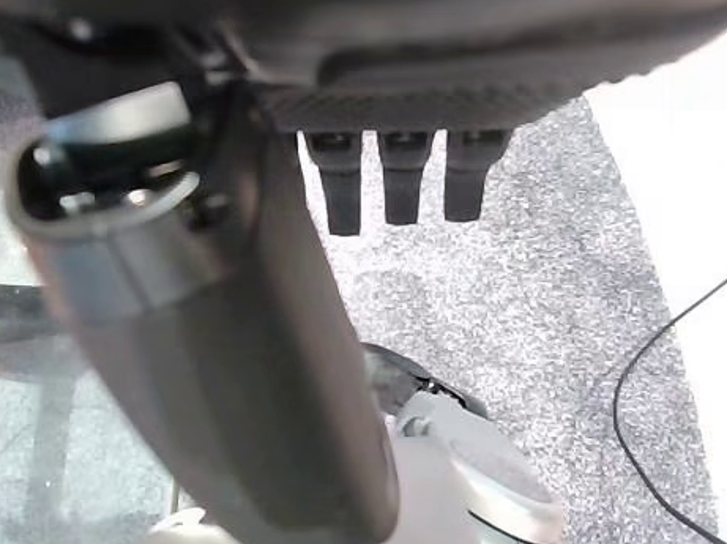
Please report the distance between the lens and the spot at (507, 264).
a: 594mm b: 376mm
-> a
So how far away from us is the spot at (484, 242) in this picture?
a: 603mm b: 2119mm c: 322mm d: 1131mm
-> a
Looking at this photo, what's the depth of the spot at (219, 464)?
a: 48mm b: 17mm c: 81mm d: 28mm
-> c
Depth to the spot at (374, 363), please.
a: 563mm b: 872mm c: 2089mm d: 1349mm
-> a
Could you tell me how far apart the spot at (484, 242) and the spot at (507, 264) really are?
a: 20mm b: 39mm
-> b
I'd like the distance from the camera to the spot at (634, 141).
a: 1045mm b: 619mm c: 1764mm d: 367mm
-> b
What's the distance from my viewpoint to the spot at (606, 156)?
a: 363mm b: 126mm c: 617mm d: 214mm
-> c
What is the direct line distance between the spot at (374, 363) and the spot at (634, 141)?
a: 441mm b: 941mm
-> a
